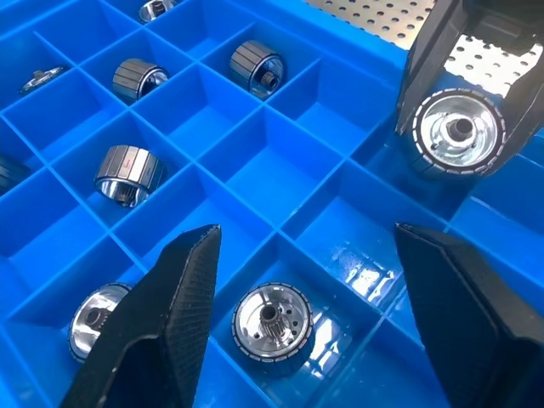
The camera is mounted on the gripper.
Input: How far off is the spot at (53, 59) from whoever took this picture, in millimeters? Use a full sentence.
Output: The camera is separated from the spot at (53, 59) by 229 millimeters.
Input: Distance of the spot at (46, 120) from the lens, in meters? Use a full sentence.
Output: The camera sees the spot at (46, 120) at a depth of 0.207 meters.
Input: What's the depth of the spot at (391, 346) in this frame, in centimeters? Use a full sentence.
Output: From where the picture was taken, the spot at (391, 346) is about 14.5 centimeters away.
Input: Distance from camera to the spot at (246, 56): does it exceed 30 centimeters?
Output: No.
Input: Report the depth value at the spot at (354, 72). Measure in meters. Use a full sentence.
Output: The spot at (354, 72) is at a depth of 0.190 meters.
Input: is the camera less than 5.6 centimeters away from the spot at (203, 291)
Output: No.
